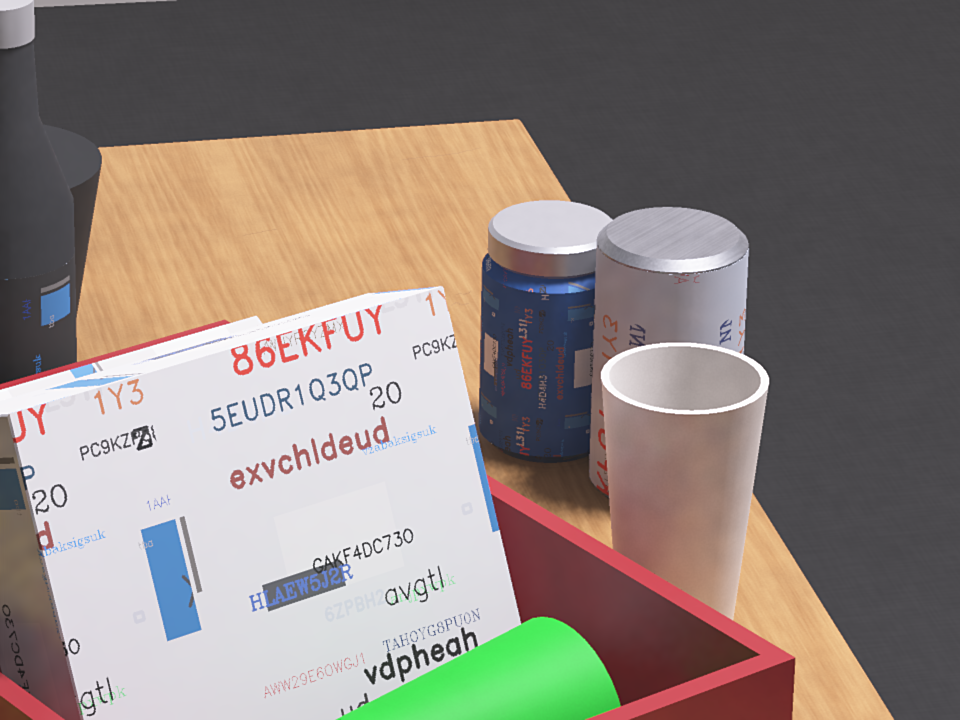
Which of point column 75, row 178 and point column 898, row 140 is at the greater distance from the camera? point column 898, row 140
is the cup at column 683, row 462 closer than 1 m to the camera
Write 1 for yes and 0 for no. 0
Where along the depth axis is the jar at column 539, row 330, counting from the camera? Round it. approximately 2.0 m
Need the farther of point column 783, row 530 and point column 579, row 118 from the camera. point column 579, row 118
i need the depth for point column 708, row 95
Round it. approximately 4.4 m
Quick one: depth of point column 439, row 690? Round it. approximately 1.7 m
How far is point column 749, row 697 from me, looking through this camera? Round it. approximately 1.7 m
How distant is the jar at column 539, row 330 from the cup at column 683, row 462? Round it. approximately 0.2 m
